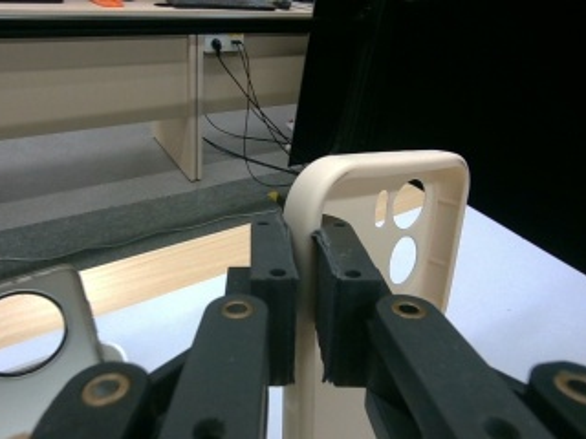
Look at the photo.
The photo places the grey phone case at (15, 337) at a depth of 36.9cm.
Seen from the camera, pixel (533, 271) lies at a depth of 55.1cm.
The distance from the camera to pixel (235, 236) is 55.5cm.
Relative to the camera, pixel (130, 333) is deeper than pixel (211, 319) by 30.4cm.
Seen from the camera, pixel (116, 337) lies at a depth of 36.5cm.
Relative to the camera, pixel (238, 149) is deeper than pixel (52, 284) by 199.4cm.
